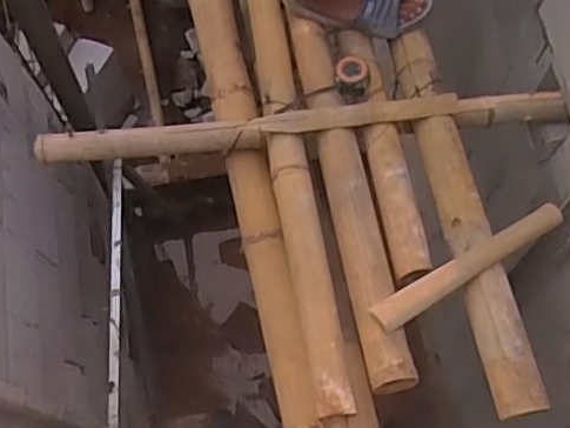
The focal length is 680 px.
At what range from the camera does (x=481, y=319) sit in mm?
1119

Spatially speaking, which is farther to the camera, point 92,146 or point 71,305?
point 71,305

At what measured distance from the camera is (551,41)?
4.384ft

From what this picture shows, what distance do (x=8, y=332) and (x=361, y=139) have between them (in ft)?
3.05

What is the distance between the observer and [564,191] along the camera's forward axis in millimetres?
1398

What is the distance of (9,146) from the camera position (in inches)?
71.55

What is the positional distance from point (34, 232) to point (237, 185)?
2.575ft

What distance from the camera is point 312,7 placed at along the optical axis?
1.34 metres

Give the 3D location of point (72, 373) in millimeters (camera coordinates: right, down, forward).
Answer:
(-614, 460, 1979)

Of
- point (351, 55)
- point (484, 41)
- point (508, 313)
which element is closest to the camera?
point (508, 313)

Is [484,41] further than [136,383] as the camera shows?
No

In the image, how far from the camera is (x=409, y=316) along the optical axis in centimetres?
106.5

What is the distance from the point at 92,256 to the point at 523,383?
5.635 ft

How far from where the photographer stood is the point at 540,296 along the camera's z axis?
60.08 inches

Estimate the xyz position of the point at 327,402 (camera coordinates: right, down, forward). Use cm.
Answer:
(6.5, 29.1, 104.6)

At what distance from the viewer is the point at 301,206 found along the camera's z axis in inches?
46.60

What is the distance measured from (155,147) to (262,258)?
309 millimetres

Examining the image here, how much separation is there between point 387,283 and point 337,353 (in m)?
0.14

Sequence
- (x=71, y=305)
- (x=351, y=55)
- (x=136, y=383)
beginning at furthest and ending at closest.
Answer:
(x=136, y=383)
(x=71, y=305)
(x=351, y=55)

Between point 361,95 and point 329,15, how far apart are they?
0.616 ft

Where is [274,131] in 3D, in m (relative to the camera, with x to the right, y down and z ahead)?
(-0.019, -0.152, 1.249)

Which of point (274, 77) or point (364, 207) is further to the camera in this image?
point (274, 77)

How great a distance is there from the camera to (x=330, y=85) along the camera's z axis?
50.73 inches
